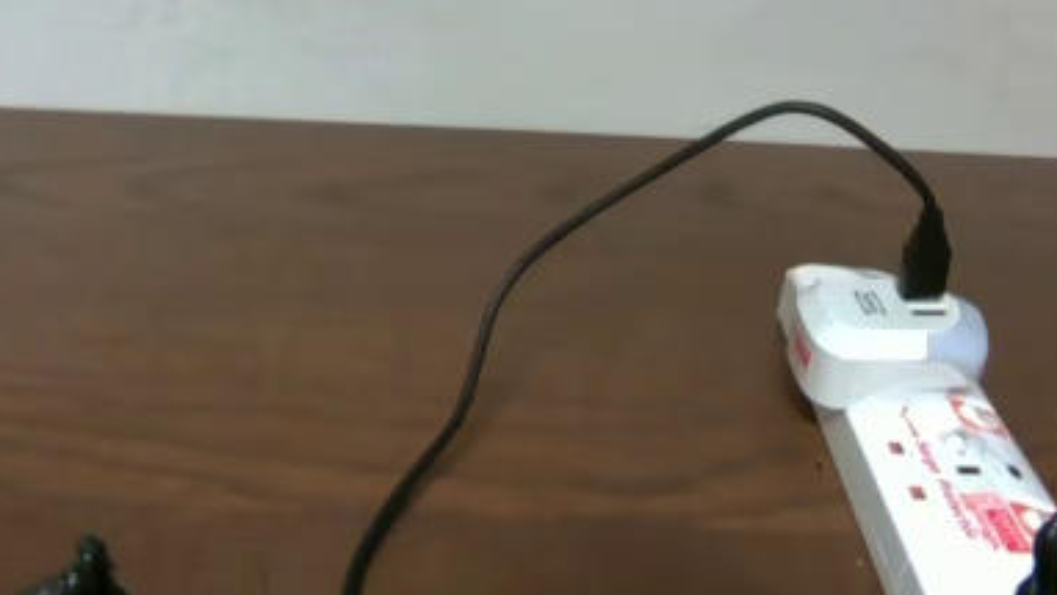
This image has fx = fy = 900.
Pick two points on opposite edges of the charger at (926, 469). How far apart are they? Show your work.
Real size ~ 6.2 cm
Edge pixels: (851, 501), (1007, 436)
Size in pixels = sqrt((1007 - 851)**2 + (501 - 436)**2) = 169 px
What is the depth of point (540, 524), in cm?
31.3
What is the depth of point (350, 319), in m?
0.413
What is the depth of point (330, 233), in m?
0.480
